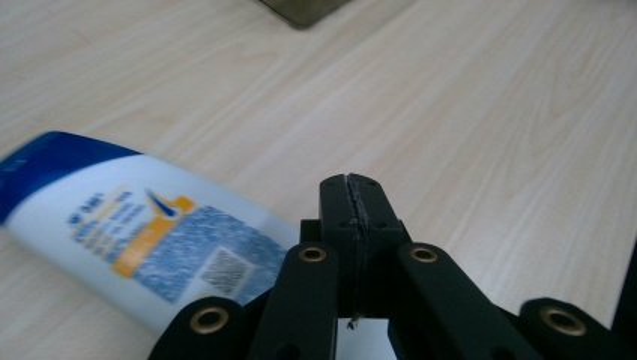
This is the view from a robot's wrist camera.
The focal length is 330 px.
Looking at this photo, what's the depth of the spot at pixel (319, 158)? No need to be exact. Reply in plain English. 18 cm.
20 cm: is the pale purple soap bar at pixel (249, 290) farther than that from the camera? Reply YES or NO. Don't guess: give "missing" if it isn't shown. missing
Checking: how far is the bottle at pixel (128, 225) from my camera right now? No need to be exact. Reply in plain English. Don't guess: give "missing" if it isn't shown. That's 12 cm.
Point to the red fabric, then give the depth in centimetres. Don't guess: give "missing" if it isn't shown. missing
